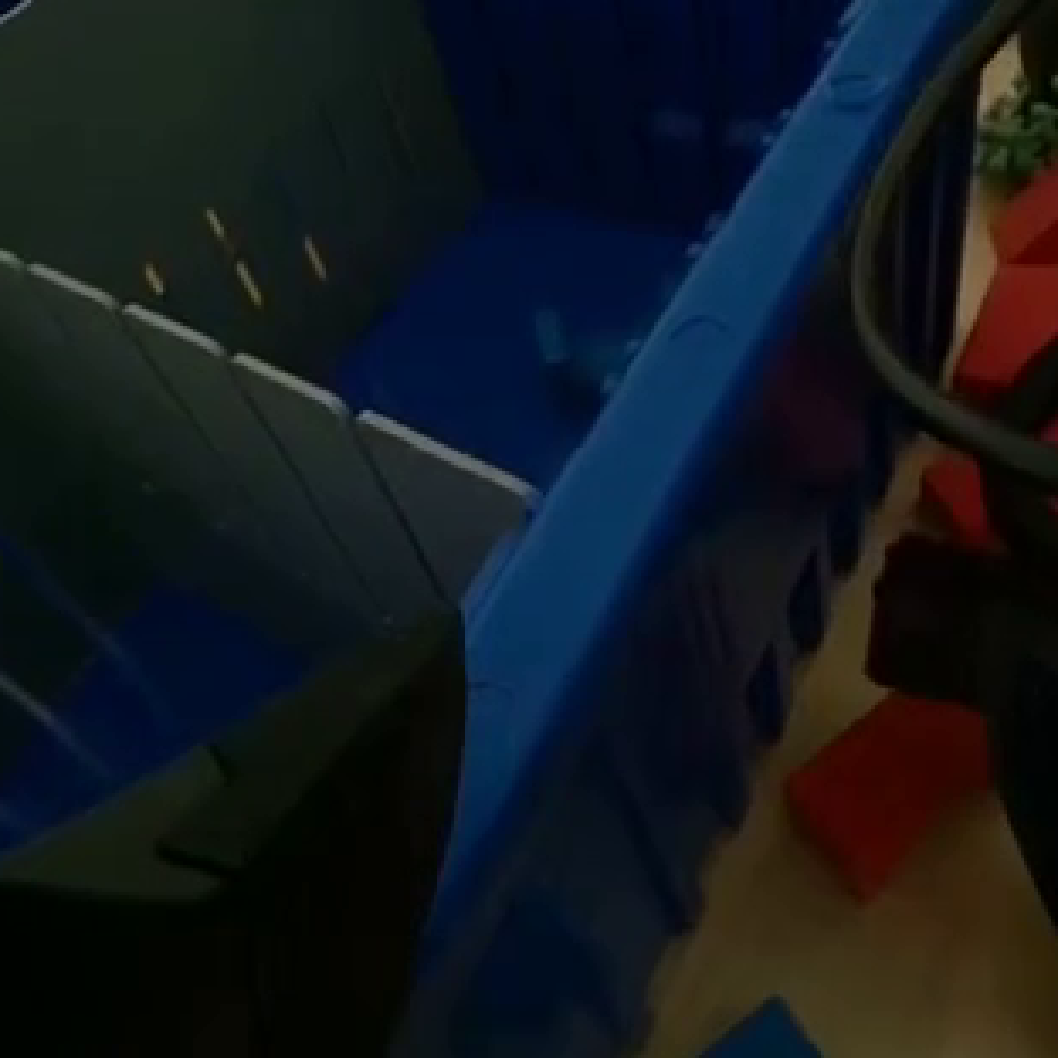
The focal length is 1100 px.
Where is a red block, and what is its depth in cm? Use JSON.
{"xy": [886, 781], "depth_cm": 28.9}
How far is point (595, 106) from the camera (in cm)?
44.2
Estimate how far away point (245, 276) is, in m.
0.40
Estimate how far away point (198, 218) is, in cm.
37.2
